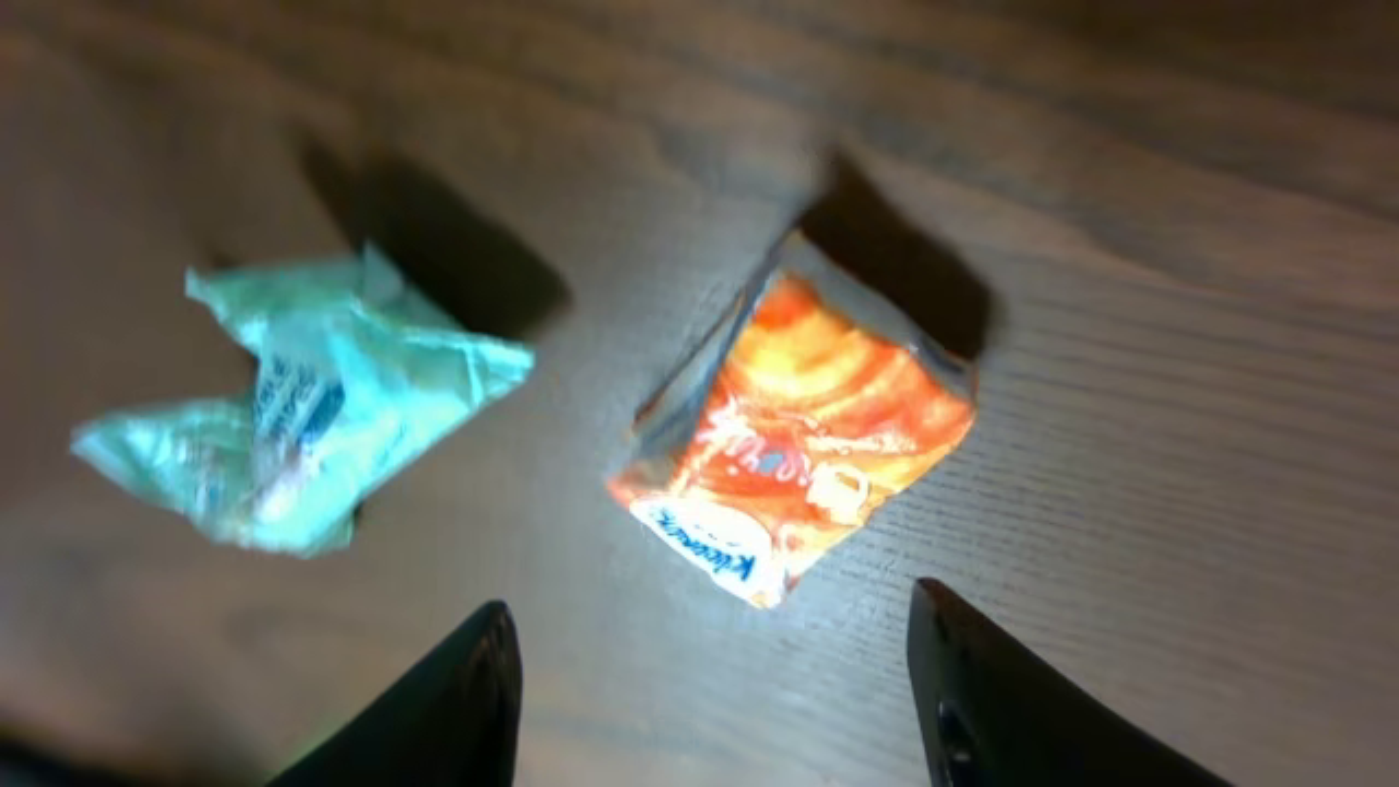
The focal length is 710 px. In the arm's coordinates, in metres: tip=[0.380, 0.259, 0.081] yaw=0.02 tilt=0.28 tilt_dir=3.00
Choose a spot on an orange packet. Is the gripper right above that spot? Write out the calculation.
Orange packet: at (814, 407)
Where the gripper would land: (771, 455)
Error right in the image ~ 0.007 m
Error up in the image ~ 0.012 m
Image right, in the arm's axes = (cos(yaw), sin(yaw)) = (cos(0.02), sin(0.02)) = (1.000, 0.020)
Image up, in the arm's axes = (-sin(yaw), cos(yaw)) = (-0.020, 1.000)
Move = error right * image right + error up * image up = 0.007 * (1.000, 0.020) + 0.012 * (-0.020, 1.000) = (0.007, 0.012) m
New position = tip + move = (0.380, 0.259) + (0.007, 0.012) = (0.387, 0.271) m
Distance to move = sqrt(0.007**2 + 0.012**2) = 0.014 m
Lined up (within 0.02 m)? 0.014 < 0.02, so yes
